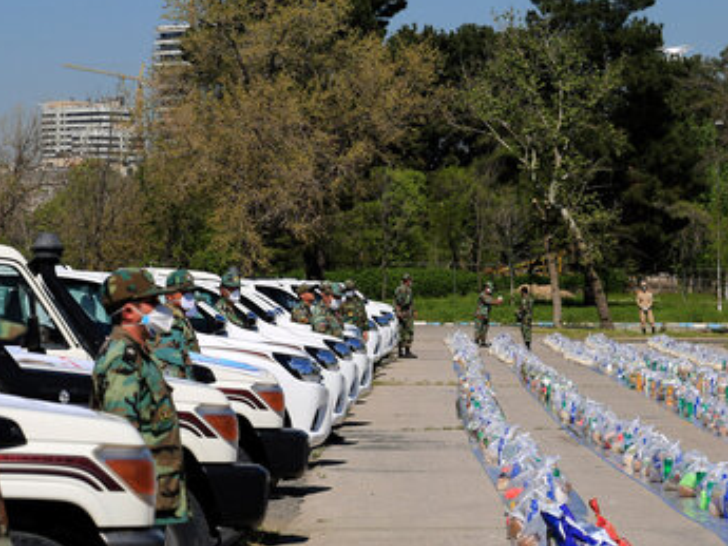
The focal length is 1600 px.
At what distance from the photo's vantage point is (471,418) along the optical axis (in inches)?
804

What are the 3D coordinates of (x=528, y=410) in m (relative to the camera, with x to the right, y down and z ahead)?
(2.49, 2.07, 24.11)

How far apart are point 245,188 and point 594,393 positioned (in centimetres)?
2775

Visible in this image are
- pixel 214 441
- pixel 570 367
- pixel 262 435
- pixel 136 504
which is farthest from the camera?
pixel 570 367

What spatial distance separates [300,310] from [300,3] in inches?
1523

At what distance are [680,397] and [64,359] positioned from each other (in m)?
14.6

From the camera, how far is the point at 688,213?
243 feet

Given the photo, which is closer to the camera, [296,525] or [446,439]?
[296,525]

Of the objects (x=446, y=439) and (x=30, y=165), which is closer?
(x=446, y=439)

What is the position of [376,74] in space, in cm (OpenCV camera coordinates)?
(49, -758, 6163)

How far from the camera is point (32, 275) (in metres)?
10.8

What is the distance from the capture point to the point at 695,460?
1455 cm

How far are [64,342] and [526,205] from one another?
6476 centimetres

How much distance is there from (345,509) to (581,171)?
46137mm

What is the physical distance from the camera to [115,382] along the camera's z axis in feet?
24.8

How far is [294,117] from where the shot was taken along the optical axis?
54.8 m

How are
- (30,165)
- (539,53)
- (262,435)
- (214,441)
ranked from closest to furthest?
(214,441) → (262,435) → (30,165) → (539,53)

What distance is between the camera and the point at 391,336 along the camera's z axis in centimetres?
3739

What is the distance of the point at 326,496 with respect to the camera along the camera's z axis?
14928 millimetres

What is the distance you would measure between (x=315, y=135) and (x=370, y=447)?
37548 millimetres

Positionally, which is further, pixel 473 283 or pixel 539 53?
pixel 473 283

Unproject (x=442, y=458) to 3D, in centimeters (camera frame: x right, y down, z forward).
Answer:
(88, 209, 1798)

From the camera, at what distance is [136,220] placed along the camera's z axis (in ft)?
166
